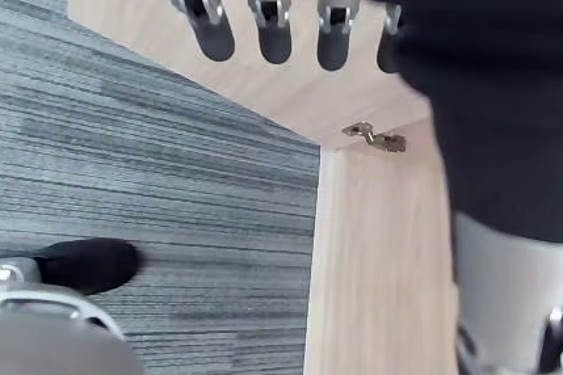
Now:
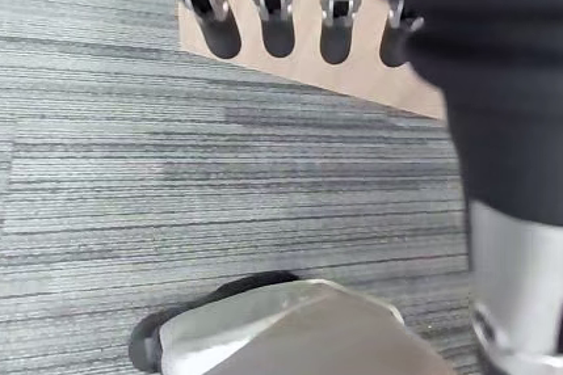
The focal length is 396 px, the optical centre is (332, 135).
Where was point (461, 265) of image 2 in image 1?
[294, 262]
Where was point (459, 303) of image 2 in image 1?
[282, 293]
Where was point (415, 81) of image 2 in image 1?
[277, 100]
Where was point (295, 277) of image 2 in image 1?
[132, 247]
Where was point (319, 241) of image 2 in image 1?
[166, 220]
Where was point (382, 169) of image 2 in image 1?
[244, 168]
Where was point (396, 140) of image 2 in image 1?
[264, 146]
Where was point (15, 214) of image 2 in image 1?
out of view
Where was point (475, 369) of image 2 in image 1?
[280, 351]
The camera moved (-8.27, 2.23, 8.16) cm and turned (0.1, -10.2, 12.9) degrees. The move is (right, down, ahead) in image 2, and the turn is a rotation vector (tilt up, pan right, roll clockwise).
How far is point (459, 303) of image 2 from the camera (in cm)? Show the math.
Same point in image 1: (282, 293)
Lens distortion: small
Corrected for the turn = (282, 293) rotated by (-0.1, 10.2, -12.9) degrees = (389, 293)
Shift in x = 389 − 459 = -70 px
Pixels from centre = 389 − 332 = 57 px
Depth = (focal length × move right − pixels from centre × move ahead) / shift = (396 × (-8.27) − 57 × 8.16) / (-70) = (-3274.92 − 465.12) / (-70) = -3740.04 / (-70) = 53.4 cm
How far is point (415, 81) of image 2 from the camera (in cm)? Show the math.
Same point in image 1: (277, 100)
Lens distortion: small
Corrected for the turn = (277, 100) rotated by (-0.1, 10.2, -12.9) degrees = (341, 106)
Shift in x = 341 − 415 = -74 px
Pixels from centre = 341 − 332 = 9 px
Depth = (focal length × move right − pixels from centre × move ahead) / shift = (396 × (-8.27) − 9 × 8.16) / (-74) = (-3274.92 − 73.44) / (-74) = -3348.36 / (-74) = 45.2 cm
